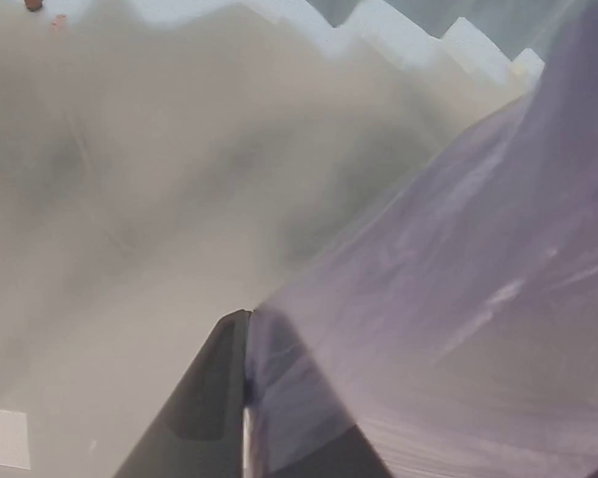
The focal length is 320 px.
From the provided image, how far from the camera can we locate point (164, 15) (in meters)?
0.291

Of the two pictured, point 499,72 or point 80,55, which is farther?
point 499,72

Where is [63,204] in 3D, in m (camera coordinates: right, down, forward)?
(-0.185, -0.018, 0.211)

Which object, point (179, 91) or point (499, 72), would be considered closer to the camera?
point (179, 91)

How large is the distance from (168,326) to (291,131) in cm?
21.3

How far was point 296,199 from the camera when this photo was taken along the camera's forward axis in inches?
11.17

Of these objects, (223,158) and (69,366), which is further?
(223,158)

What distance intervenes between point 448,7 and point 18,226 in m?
0.545

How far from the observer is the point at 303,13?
1.177 feet

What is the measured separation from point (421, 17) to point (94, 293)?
0.499m

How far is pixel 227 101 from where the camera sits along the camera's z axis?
29.2cm

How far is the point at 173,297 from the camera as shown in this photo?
0.749ft

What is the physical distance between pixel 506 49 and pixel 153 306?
63.7 cm

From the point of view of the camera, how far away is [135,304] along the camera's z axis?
0.217 meters

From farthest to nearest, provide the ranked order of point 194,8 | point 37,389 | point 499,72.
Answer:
point 499,72
point 194,8
point 37,389

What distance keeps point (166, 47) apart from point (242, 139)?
0.476 ft

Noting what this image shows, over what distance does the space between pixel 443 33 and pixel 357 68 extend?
156 mm

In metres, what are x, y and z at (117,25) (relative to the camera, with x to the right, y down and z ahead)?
(-0.205, -0.236, 0.267)

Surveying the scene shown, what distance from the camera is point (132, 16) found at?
0.905ft

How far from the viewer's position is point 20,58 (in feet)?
0.704

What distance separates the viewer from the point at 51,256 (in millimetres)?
199

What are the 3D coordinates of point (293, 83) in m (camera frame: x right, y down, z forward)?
(-0.002, -0.173, 0.330)

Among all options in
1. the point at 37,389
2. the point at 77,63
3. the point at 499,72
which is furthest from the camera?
the point at 499,72
